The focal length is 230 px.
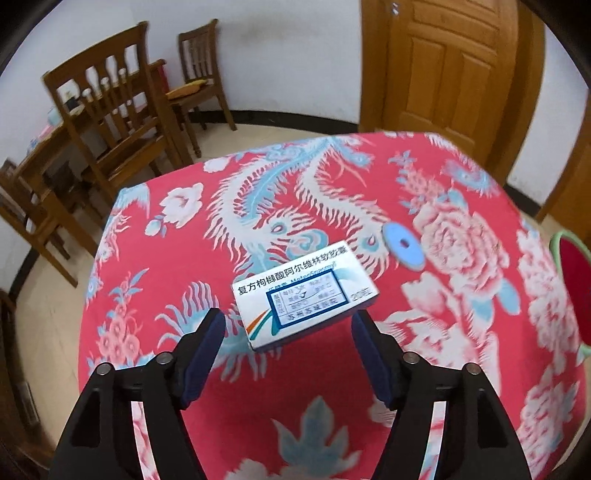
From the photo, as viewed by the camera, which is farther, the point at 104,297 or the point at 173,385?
the point at 104,297

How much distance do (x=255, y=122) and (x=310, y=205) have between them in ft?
5.373

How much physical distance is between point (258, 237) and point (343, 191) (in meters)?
0.100

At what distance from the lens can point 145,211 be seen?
242mm

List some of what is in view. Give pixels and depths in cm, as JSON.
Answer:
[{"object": "table", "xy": [207, 435], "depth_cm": 11.0}, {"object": "small blue disc", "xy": [403, 245], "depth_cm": 18.0}]

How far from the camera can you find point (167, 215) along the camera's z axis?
232 millimetres

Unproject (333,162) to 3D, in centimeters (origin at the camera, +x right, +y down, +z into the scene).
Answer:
(5.2, -10.9, 25.7)

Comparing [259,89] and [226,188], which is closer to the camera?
[226,188]

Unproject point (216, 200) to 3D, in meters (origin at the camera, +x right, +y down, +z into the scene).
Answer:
(-0.080, -0.057, 0.235)

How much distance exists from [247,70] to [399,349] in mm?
1698

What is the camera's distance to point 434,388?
5.5cm

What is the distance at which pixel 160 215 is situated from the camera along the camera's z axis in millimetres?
234

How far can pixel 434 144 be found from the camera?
0.928 feet

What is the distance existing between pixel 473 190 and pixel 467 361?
0.218 m

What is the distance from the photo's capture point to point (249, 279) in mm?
156

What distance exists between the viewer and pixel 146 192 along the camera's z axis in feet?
0.872

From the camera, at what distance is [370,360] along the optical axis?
0.086 m

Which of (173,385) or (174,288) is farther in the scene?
(174,288)
